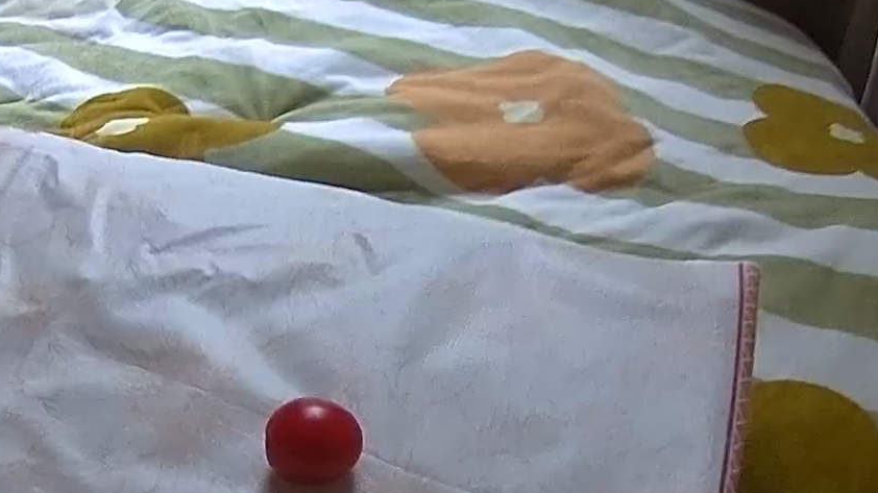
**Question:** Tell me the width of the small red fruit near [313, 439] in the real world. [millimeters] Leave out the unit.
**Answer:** 33

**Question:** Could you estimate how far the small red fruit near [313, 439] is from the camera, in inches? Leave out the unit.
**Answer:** 10.2

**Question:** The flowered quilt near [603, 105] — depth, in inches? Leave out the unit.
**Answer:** 30.6

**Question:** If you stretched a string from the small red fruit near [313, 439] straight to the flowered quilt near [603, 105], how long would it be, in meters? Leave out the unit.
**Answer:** 0.662

